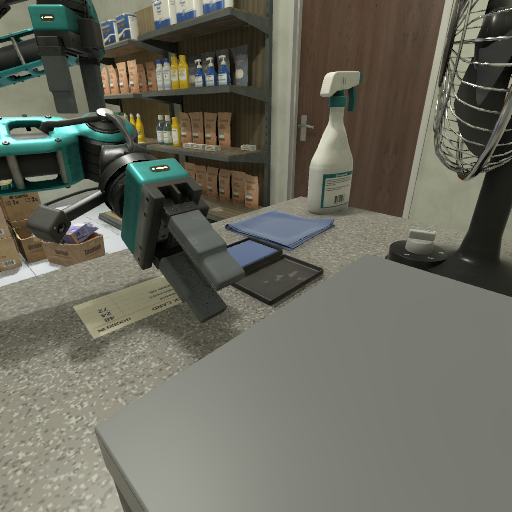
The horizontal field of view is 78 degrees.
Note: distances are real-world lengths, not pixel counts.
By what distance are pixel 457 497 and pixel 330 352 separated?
0.078 metres

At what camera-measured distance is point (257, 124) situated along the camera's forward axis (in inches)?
85.13

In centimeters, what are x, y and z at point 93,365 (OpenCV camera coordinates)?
(-14.3, 9.7, 27.9)

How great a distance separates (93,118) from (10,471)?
29.3 cm

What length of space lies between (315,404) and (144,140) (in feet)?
9.883

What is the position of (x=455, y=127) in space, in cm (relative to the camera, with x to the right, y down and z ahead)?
(88.6, -57.1, 140.3)

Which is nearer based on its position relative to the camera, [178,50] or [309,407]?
[309,407]

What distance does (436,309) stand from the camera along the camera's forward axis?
0.213 meters

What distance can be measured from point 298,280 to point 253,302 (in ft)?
0.244

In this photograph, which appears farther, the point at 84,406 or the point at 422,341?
the point at 84,406

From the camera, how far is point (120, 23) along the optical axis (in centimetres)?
252.1

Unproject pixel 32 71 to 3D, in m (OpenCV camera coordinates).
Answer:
(-0.496, -0.410, 0.701)

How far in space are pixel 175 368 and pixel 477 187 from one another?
5.276ft

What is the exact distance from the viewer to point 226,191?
2464 mm

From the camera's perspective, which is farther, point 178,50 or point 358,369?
point 178,50

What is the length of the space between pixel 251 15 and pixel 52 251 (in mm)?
2156

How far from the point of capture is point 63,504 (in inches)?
7.11

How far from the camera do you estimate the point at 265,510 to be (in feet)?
0.351

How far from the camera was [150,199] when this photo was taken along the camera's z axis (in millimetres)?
258

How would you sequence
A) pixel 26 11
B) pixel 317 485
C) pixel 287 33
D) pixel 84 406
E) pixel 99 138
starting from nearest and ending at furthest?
1. pixel 317 485
2. pixel 84 406
3. pixel 99 138
4. pixel 287 33
5. pixel 26 11

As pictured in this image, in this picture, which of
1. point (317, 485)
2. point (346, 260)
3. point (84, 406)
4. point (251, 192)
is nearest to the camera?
point (317, 485)

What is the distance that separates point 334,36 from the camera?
1702 mm

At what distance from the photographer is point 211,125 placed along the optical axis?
2.346 m
